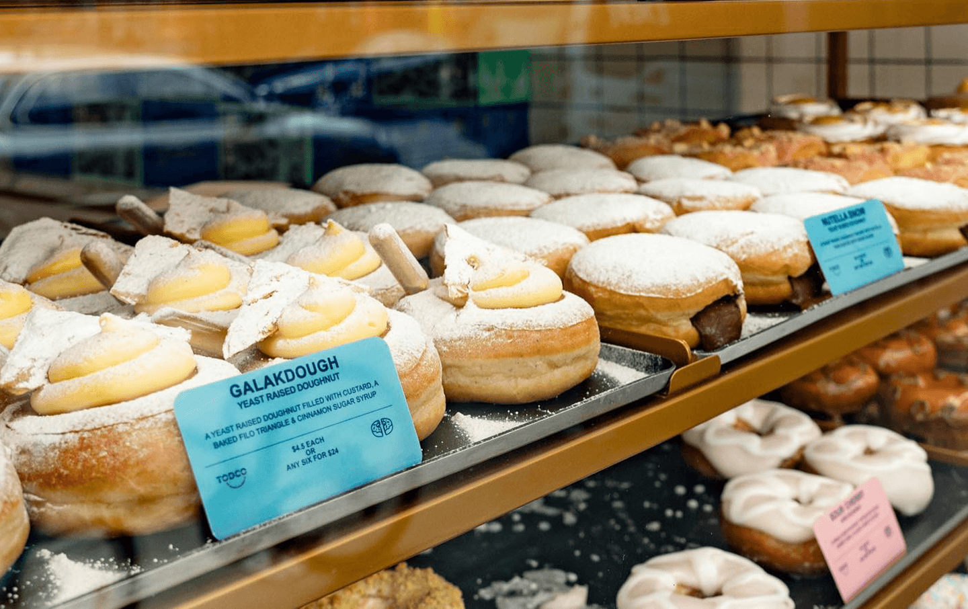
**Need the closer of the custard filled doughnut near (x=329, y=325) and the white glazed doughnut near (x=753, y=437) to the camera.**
Pretty sure it's the custard filled doughnut.

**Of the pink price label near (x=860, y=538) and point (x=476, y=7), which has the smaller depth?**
Point (x=476, y=7).

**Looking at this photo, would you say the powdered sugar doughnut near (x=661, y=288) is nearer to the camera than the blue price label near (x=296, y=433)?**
no

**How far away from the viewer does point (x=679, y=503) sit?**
Somewhere near 805 millimeters.

